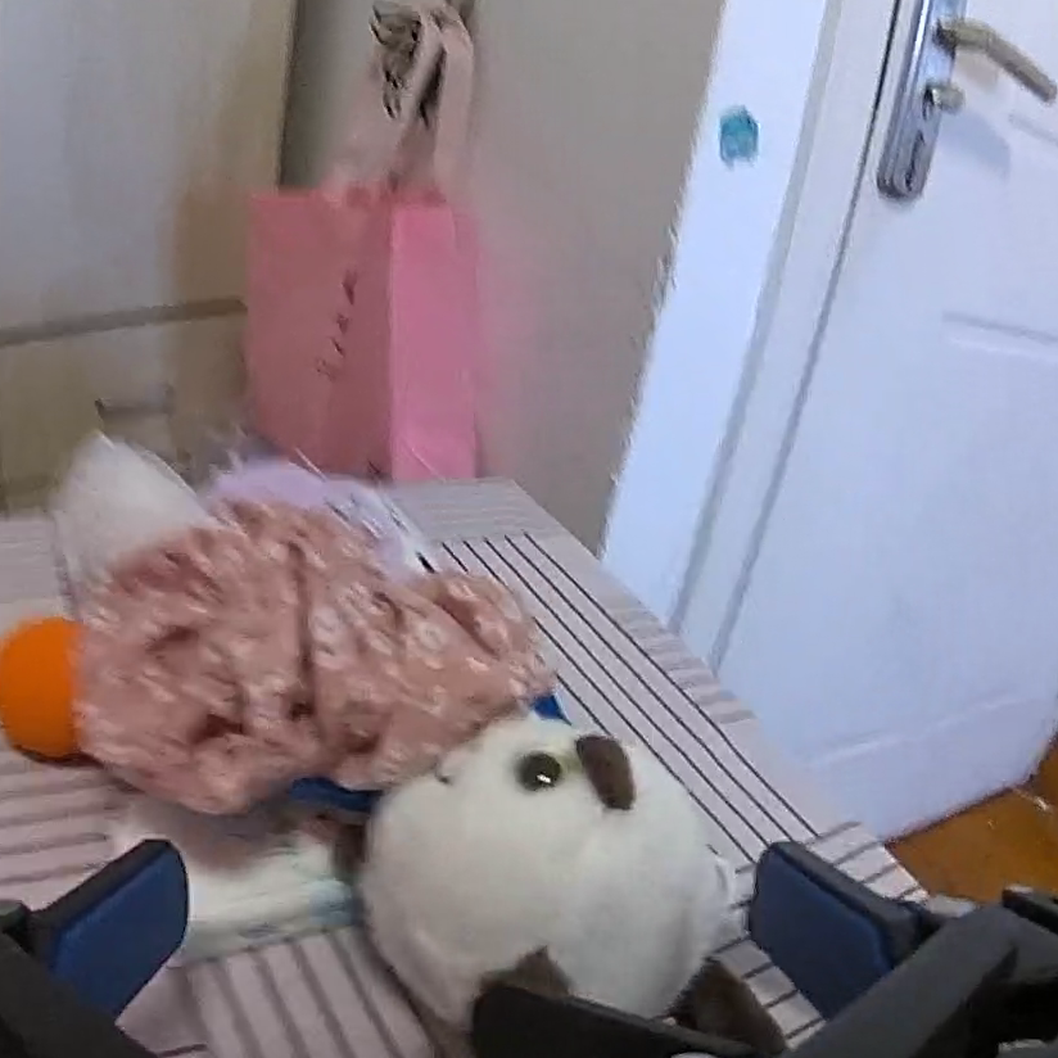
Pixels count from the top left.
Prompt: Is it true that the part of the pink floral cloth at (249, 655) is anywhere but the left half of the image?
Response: No.

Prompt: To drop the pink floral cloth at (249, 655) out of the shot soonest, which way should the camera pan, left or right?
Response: Right.

